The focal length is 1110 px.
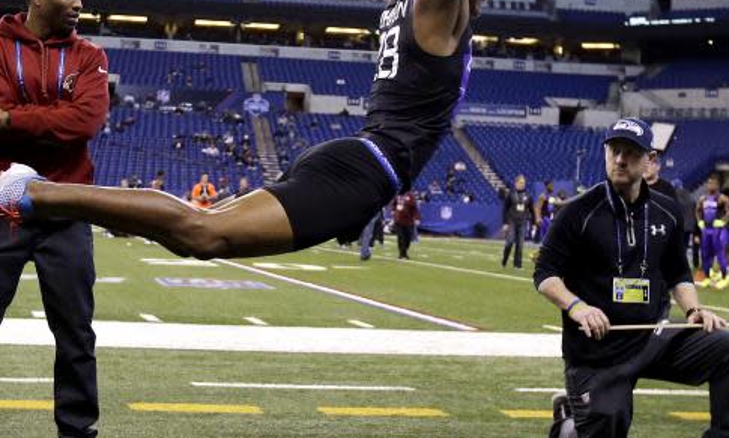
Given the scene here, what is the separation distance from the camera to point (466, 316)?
12.8 metres

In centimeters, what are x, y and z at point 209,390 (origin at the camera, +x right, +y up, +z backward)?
(-97, -107, -691)

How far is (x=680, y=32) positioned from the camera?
189 feet

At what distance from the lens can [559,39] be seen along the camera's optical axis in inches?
2497

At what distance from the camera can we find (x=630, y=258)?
18.2ft

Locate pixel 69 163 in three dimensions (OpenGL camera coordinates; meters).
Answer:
(-1.28, 0.24, -4.74)

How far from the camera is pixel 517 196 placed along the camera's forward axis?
23.1 m

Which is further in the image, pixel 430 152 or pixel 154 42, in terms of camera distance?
pixel 154 42

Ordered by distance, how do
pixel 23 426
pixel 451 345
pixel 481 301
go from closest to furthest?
pixel 23 426 → pixel 451 345 → pixel 481 301

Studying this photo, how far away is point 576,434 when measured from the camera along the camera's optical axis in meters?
5.25

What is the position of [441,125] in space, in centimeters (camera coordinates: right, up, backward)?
(31, 37, -444)

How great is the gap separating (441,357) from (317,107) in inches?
1848

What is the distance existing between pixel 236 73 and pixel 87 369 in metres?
54.0

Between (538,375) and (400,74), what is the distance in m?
4.58

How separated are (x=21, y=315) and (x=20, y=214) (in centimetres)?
701

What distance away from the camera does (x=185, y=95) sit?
5379cm

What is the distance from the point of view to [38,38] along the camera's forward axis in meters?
4.76

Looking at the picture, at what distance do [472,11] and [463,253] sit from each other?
963 inches

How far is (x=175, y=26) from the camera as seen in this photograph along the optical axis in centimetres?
6264

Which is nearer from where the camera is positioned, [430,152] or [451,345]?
[430,152]

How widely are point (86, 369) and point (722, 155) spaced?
47.9m

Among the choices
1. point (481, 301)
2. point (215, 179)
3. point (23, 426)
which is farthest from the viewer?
point (215, 179)

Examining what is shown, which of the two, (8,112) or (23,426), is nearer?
(8,112)
